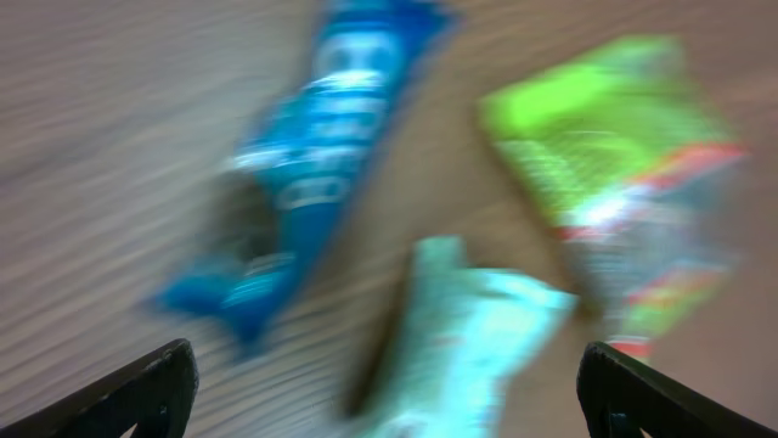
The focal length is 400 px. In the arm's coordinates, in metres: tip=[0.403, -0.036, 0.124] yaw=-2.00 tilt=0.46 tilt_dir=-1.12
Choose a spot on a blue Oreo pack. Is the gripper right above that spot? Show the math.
Blue Oreo pack: pixel (309, 152)
Where the gripper would land: (317, 264)
Offset right in the image ≈ -0.007 m
Offset up in the image ≈ 0.058 m
Image right, in the arm's axes = (cos(yaw), sin(yaw)) = (cos(-2.00), sin(-2.00)) = (-0.416, -0.909)
Image up, in the arm's axes = (-sin(yaw), cos(yaw)) = (0.909, -0.416)
Move = offset right × image right + offset up × image up = -0.007 × (-0.416, -0.909) + 0.058 × (0.909, -0.416) = (0.056, -0.018) m
Goal = tip + move = (0.403, -0.036) + (0.056, -0.018) = (0.459, -0.054) m
Length of the move = √(0.056² + (-0.018)²) = 0.059 m
Lined up (within 0.02 m)? 0.059 ≥ 0.02, so no
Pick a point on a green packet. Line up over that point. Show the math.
Green packet: pixel (623, 156)
Where the gripper would land: (317, 264)
Offset right in the image ≈ 0.202 m
Offset up in the image ≈ 0.063 m
Image right, in the arm's axes = (cos(yaw), sin(yaw)) = (cos(-2.00), sin(-2.00)) = (-0.416, -0.909)
Image up, in the arm's axes = (-sin(yaw), cos(yaw)) = (0.909, -0.416)
Move = offset right × image right + offset up × image up = 0.202 × (-0.416, -0.909) + 0.063 × (0.909, -0.416) = (-0.027, -0.210) m
Goal = tip + move = (0.403, -0.036) + (-0.027, -0.210) = (0.376, -0.246) m
Length of the move = √((-0.027)² + (-0.210)²) = 0.212 m
Already lined up (within 0.02 m)? 0.212 ≥ 0.02, so no
